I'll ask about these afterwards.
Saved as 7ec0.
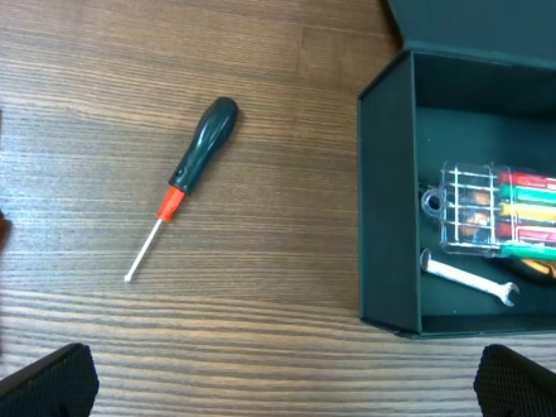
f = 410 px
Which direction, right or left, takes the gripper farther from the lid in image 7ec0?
left
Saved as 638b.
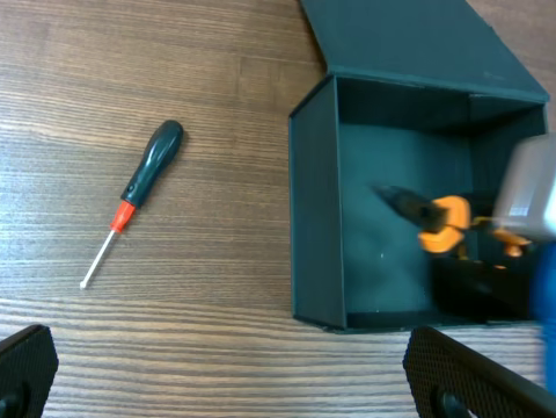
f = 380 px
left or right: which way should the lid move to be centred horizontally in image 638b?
left
